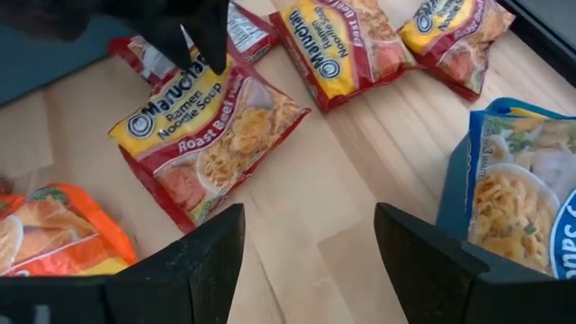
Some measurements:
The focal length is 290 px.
> The red Roast Beef Maruchan packet @ (208, 135) stays put; to reach it, must the blue packets @ (522, 188) move farther from the camera or closer to it?
Farther.
> On which side of the red Roast Beef Maruchan packet @ (208, 135) do the gripper's jaws appear in the photo, left or right?
Right.
> quick one: does the blue packets @ (522, 188) move right or left to get to the red Roast Beef Maruchan packet @ (208, 135)?
Left.
> Is the red Roast Beef Maruchan packet @ (208, 135) down or up from the blue packets @ (522, 188) as it appears in the image?
Up.
